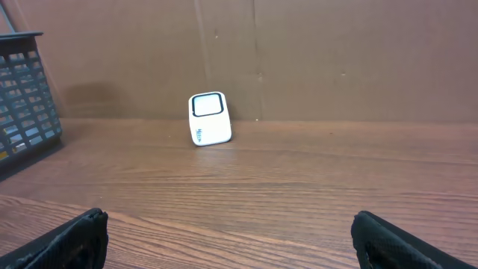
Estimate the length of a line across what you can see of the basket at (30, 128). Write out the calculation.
Real size ≈ 26.6 cm
Edge pixels: (30, 32), (30, 152)
Apparent size = 152 - 32 = 120 px
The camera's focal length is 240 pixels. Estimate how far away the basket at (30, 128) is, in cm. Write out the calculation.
Distance = focal length * real size / apparent size = 240 * 26.6 / 120 = 53.2 cm
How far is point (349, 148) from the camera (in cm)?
47.0
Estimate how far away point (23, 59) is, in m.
0.520
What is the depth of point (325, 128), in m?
0.562
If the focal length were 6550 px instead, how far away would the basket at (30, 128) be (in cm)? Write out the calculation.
Distance = focal length * real size / apparent size = 6550 * 26.6 / 120 = 1451.9 cm
